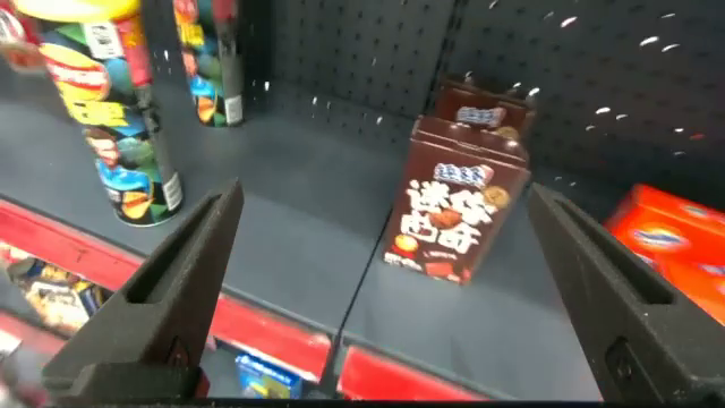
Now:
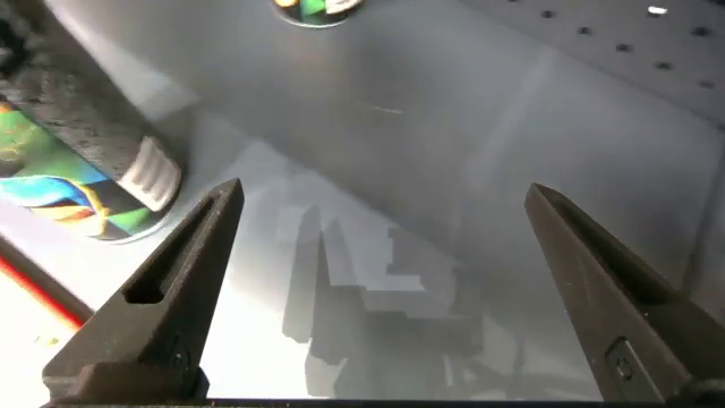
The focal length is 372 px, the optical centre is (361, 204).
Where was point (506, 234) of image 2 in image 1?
[317, 183]
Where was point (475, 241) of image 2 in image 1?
[302, 187]
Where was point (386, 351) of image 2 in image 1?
[260, 226]
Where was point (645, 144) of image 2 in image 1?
[381, 148]
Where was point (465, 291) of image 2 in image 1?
[297, 203]
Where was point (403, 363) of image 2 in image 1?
[268, 229]
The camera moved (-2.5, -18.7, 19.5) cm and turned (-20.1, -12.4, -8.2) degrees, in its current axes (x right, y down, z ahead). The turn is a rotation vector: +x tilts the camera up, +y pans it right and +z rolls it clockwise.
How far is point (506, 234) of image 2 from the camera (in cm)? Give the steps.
In image 1: (317, 183)
Lens distortion: small
Corrected for the turn = (317, 183) rotated by (20.1, 12.4, 8.2) degrees = (412, 43)
Shift in y = 43 - 234 = -191 px
Pixels from centre = 43 - 204 = -161 px
Depth = (focal length × move down - pixels from centre × move ahead) / shift = (372 × (-18.7) - (-161) × 19.5) / (-191) = (-6956.4 - (-3139.5)) / (-191) = -3816.9 / (-191) = 20.0 cm
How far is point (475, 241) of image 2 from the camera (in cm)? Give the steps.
In image 1: (302, 187)
Lens distortion: small
Corrected for the turn = (302, 187) rotated by (20.1, 12.4, 8.2) degrees = (395, 46)
Shift in y = 46 - 241 = -195 px
Pixels from centre = 46 - 204 = -158 px
Depth = (focal length × move down - pixels from centre × move ahead) / shift = (372 × (-18.7) - (-158) × 19.5) / (-195) = (-6956.4 - (-3081)) / (-195) = -3875.4 / (-195) = 19.9 cm
